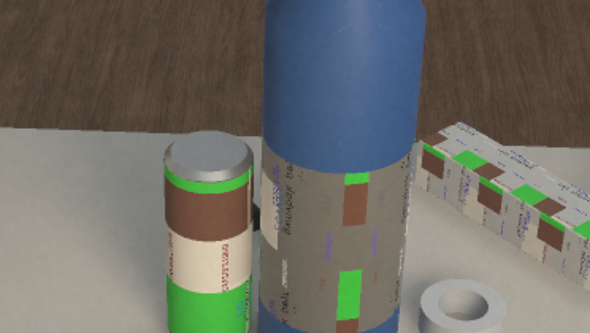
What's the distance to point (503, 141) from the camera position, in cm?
264 centimeters
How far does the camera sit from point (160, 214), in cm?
105 centimeters
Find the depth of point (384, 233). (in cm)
85 centimeters
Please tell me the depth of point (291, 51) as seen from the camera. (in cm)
79 centimeters
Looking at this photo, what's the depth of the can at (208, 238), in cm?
88 centimeters
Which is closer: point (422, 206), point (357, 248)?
point (357, 248)
